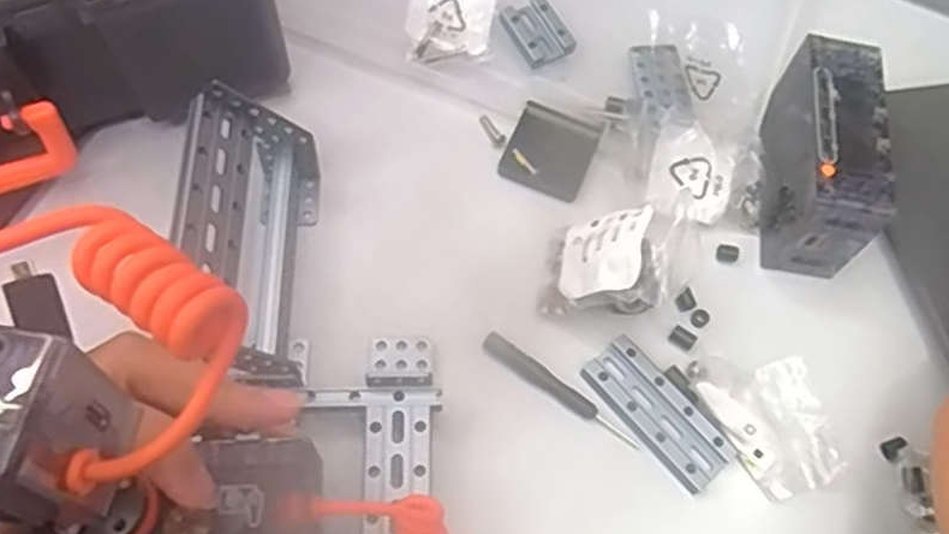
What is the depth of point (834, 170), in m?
0.34
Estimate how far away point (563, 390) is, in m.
0.32
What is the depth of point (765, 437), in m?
0.31
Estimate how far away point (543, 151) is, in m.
0.37
